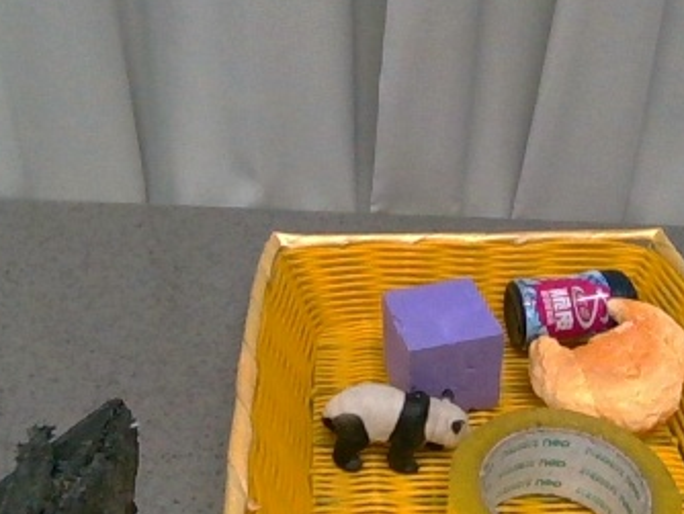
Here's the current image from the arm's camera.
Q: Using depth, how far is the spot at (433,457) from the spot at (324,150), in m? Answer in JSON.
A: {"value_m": 0.309}
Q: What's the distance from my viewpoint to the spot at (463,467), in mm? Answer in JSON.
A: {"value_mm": 389}
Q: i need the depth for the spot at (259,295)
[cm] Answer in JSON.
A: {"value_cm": 49.5}
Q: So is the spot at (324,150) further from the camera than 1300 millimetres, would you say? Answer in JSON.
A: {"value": false}
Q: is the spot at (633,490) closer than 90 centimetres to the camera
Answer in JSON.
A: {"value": true}
